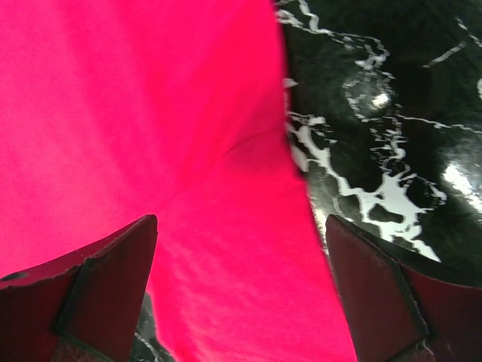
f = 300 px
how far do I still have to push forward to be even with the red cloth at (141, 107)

Around 9.1 cm.

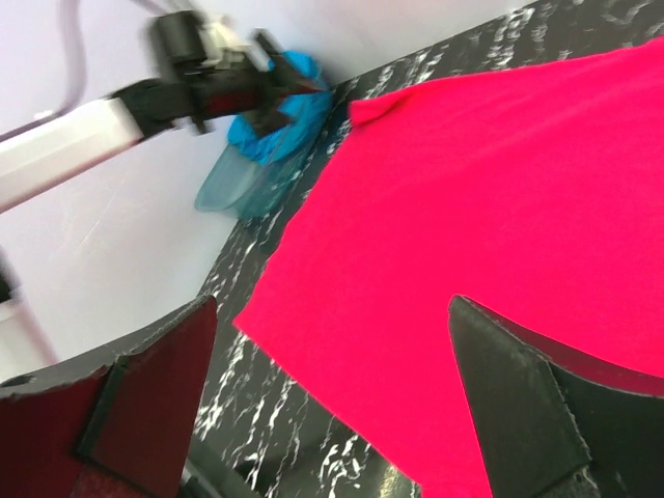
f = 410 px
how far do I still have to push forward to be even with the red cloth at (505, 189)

Around 23.6 cm.

